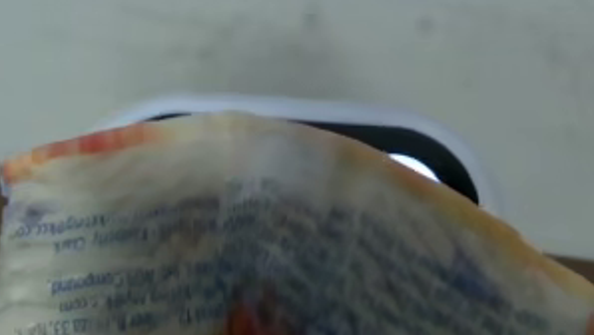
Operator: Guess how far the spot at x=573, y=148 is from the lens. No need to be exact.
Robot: 18 centimeters
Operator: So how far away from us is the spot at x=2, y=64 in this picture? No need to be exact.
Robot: 16 centimeters
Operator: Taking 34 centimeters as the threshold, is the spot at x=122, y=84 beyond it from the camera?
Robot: No
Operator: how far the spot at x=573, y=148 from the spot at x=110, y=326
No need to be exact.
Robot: 16 centimeters
